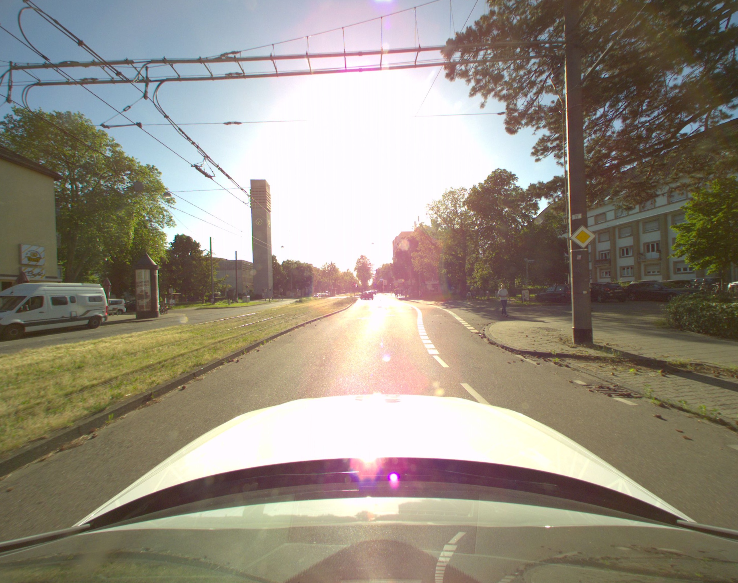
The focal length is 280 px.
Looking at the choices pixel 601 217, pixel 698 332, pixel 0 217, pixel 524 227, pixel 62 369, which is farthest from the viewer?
pixel 601 217

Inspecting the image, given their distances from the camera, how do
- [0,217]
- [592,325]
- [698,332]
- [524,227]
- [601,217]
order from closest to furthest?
1. [698,332]
2. [592,325]
3. [0,217]
4. [524,227]
5. [601,217]

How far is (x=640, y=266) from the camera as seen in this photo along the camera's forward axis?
4124 cm

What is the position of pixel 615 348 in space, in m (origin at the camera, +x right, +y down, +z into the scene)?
(5.37, 1.30, 6.14)

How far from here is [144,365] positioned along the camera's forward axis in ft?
17.9

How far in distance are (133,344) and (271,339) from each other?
12.1ft

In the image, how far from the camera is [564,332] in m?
8.53

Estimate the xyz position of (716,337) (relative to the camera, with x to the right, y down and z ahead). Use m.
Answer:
(8.17, 1.13, 6.59)

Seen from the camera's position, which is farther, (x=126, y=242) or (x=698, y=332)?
(x=126, y=242)

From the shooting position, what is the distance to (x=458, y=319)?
13.9 metres

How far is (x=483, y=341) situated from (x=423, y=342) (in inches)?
72.6

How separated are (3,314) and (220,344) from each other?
14.5 metres

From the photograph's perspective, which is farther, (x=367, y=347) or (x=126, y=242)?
(x=126, y=242)

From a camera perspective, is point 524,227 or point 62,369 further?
point 524,227

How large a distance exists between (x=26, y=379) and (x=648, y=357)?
11.6m

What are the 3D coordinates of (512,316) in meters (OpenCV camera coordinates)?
(7.18, 1.38, 14.40)

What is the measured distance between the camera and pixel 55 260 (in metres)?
24.2

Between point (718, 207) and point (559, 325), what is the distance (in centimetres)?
2671

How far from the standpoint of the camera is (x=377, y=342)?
818 cm

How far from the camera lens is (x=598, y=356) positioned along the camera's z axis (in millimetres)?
5911

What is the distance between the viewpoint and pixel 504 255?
3064 centimetres

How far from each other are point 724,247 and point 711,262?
4.35ft

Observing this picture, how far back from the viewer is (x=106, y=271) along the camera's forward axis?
48.9m
